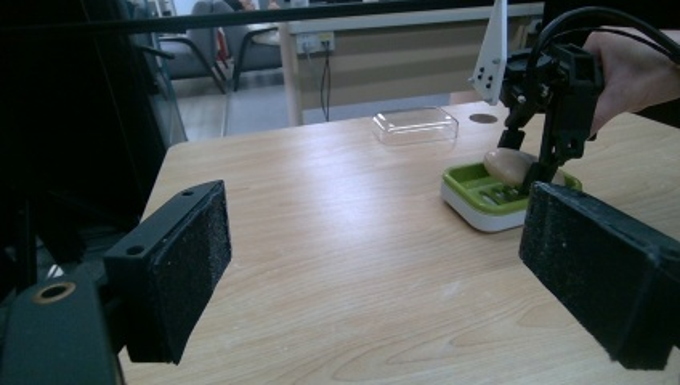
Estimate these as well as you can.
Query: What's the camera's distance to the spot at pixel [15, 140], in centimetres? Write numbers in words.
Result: one hundred fourteen centimetres
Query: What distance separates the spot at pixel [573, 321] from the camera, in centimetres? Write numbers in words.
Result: twenty-seven centimetres
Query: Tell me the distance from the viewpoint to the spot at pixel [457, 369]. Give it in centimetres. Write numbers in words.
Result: twenty-four centimetres
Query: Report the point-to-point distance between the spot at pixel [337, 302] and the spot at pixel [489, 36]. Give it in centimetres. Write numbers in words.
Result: twenty-seven centimetres
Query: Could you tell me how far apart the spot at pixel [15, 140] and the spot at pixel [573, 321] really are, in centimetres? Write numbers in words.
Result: one hundred fifty-five centimetres
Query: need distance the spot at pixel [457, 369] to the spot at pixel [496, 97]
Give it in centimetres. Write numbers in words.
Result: twenty-two centimetres
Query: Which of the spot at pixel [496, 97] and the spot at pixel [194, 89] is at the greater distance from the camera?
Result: the spot at pixel [194, 89]
